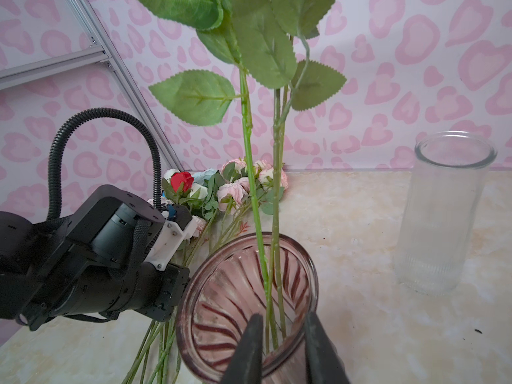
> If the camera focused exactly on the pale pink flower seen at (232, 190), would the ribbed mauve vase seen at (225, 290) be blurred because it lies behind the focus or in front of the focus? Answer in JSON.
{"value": "in front of the focus"}
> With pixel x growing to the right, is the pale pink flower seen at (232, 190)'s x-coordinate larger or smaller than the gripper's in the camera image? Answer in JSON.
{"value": "smaller"}
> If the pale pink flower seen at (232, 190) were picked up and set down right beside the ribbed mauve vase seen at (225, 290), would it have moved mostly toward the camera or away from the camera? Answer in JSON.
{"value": "toward the camera"}
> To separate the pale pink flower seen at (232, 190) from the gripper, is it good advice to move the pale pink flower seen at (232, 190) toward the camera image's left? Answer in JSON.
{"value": "yes"}
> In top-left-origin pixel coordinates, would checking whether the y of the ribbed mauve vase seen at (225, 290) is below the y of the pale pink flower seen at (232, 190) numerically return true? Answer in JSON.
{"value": "no"}
